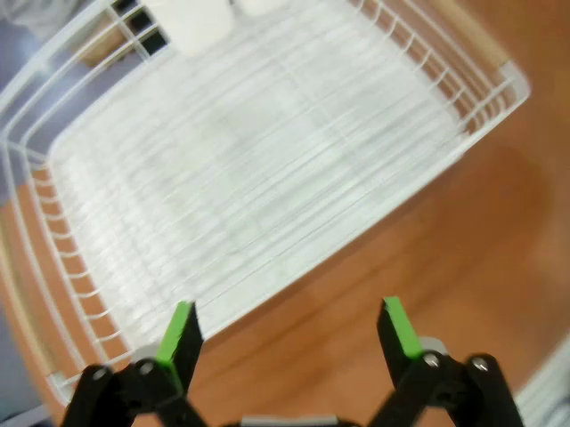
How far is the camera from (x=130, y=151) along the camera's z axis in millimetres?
344

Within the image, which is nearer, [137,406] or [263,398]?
[137,406]

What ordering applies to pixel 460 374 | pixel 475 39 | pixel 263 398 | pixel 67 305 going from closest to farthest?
1. pixel 460 374
2. pixel 475 39
3. pixel 263 398
4. pixel 67 305

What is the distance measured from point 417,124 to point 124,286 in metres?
0.367

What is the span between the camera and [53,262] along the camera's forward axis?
1.102 ft

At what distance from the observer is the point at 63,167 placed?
352 mm

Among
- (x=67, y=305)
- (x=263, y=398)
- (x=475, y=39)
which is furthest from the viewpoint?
(x=67, y=305)

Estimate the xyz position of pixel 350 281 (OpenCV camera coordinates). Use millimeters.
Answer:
(65, 61, 307)

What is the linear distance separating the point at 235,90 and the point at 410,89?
0.197m

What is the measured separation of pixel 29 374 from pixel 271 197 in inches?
16.69

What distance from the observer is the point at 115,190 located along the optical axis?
33.9 cm

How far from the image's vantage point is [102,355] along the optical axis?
0.314 meters

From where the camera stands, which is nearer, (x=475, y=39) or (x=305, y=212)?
(x=475, y=39)

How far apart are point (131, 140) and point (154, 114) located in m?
0.042

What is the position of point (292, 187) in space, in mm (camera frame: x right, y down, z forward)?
(9, -32, 322)

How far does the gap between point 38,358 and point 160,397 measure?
185 millimetres

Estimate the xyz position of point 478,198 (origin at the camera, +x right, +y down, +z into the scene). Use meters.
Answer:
(0.211, -0.022, 0.306)

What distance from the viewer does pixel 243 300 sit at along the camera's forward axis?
0.310m

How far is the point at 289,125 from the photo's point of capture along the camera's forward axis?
1.084 feet

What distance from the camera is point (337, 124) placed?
0.326 meters

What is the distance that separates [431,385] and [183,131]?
0.338m

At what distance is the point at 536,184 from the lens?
30.0 centimetres
